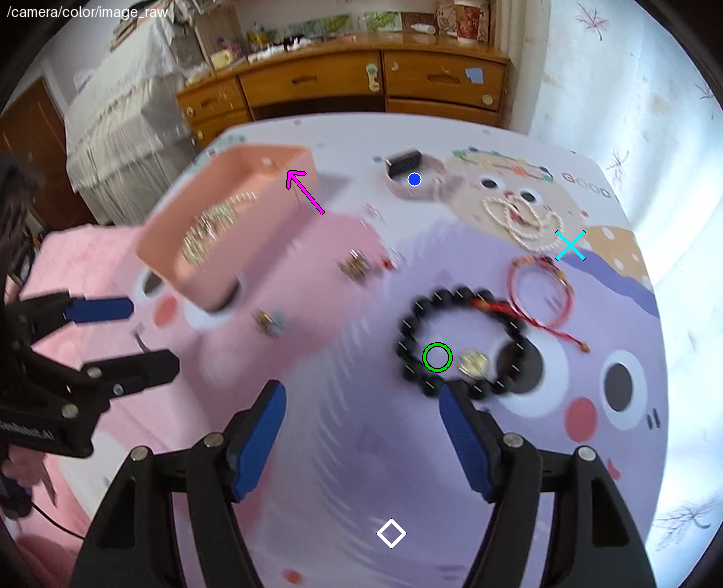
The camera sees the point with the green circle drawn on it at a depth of 0.176 m.
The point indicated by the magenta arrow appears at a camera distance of 0.222 m.
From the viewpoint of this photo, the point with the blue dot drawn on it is 0.259 m away.
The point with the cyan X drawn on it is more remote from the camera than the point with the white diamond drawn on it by 0.077 m.
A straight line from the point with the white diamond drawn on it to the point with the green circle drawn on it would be 0.120 m long.
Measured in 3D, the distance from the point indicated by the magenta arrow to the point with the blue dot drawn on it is 0.125 m.
